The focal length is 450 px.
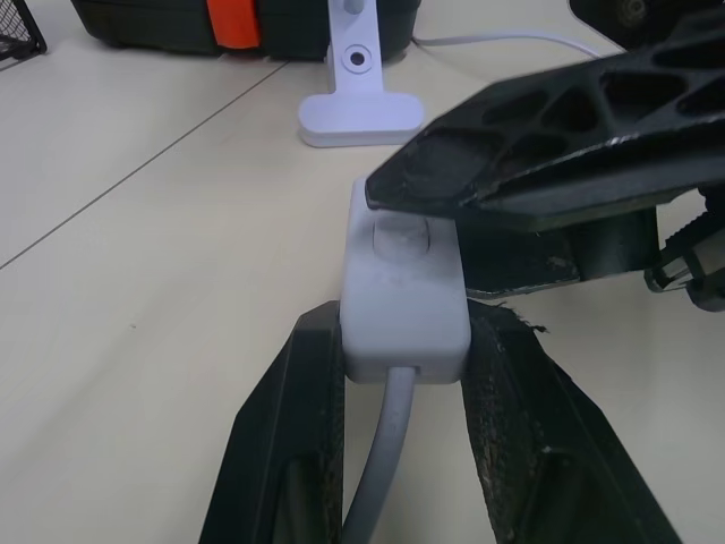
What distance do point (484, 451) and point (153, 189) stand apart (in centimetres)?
21.5

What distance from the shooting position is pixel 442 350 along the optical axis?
7.8 centimetres

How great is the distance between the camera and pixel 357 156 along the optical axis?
0.845 ft

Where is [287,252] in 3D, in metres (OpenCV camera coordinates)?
(-0.034, -0.010, 0.203)

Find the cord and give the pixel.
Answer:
(381,476)

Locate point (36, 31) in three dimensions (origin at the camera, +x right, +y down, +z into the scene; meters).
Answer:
(-0.230, -0.172, 0.311)

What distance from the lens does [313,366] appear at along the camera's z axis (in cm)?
6.9

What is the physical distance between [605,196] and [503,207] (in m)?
0.017

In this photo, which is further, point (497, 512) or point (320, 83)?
point (320, 83)

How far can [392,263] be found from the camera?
86 mm

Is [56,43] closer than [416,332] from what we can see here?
No

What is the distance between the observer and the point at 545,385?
6.5cm

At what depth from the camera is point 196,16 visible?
0.963 feet

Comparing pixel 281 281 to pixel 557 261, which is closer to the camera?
pixel 557 261

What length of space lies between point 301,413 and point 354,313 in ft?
0.075

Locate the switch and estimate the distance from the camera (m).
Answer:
(401, 296), 0.083 m

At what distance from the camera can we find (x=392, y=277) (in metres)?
0.085

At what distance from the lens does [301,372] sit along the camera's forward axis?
0.225 feet

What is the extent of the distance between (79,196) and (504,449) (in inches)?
9.38
